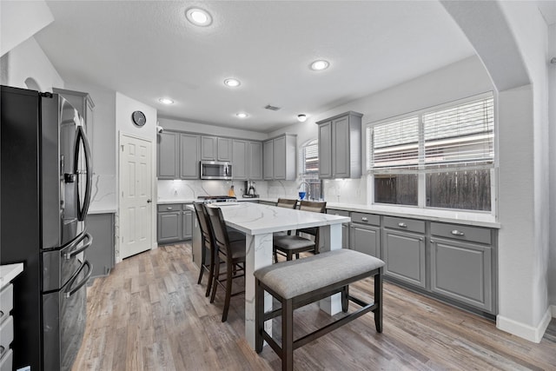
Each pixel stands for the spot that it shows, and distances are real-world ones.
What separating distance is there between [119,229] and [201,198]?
1.81m

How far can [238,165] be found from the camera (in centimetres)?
580

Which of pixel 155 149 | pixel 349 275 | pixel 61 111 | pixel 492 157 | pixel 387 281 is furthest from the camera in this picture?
pixel 155 149

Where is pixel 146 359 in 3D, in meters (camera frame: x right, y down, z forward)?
(-0.93, 1.22, 1.66)

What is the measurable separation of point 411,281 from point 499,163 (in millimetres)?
1475

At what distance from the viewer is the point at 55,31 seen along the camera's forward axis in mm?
2197

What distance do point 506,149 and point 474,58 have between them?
1.23 m

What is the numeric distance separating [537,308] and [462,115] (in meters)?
1.99

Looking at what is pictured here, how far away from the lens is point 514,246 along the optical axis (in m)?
1.97

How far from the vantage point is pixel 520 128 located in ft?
6.35

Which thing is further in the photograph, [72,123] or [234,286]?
[234,286]

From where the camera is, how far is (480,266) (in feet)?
7.05

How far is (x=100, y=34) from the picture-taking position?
2229mm

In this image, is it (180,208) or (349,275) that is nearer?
(349,275)

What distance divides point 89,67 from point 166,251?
3009 millimetres

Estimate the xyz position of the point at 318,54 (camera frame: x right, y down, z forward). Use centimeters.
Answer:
(44, -142, 256)

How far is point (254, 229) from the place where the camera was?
1702 millimetres

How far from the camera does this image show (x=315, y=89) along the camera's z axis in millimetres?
3500

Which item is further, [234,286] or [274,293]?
[234,286]

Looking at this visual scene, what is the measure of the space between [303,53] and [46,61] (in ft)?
9.44

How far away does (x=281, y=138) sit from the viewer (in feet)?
17.6

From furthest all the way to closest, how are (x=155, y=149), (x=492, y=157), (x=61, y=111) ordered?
(x=155, y=149), (x=492, y=157), (x=61, y=111)

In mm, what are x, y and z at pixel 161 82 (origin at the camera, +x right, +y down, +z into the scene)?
(-1621, -1435, 3273)
